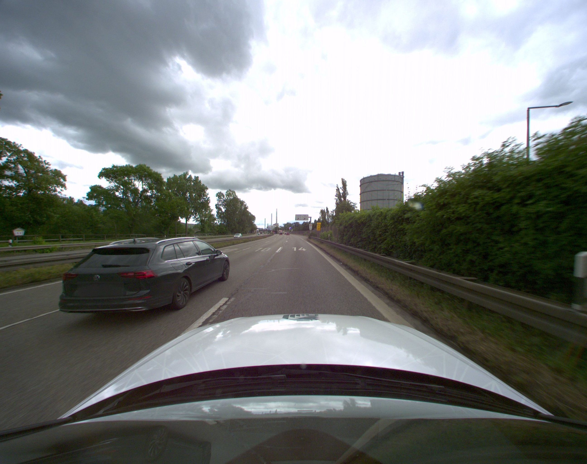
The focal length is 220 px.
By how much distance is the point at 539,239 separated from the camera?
2.95 metres

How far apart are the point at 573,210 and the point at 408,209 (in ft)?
13.7

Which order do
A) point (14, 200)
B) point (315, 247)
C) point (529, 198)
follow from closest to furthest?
1. point (529, 198)
2. point (315, 247)
3. point (14, 200)

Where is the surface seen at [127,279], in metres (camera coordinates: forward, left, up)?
(3.26, 2.52, -0.71)

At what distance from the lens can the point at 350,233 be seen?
14.4 m

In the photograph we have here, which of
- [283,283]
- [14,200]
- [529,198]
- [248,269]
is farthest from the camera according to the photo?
[14,200]

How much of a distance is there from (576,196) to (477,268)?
1.98m

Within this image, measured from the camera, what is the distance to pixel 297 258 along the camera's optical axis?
12623 mm

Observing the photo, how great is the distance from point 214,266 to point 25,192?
36.4m

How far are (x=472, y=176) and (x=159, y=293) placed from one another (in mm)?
6045

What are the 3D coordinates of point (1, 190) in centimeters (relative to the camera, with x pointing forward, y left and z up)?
(2322, 3134, 414)

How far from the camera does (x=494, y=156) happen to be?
161 inches

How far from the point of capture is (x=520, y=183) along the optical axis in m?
3.33

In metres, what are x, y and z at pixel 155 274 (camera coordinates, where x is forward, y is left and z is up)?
(3.77, 2.43, -0.74)

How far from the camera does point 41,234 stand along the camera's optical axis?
2679 cm

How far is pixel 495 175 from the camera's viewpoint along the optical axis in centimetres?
359

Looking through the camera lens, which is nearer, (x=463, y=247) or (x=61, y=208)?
(x=463, y=247)

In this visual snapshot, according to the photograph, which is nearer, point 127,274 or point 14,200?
point 127,274

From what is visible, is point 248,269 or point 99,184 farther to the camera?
point 99,184

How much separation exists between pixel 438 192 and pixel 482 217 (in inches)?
45.6

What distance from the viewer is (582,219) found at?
259cm

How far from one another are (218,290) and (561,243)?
255 inches

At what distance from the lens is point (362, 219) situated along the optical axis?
36.3 feet
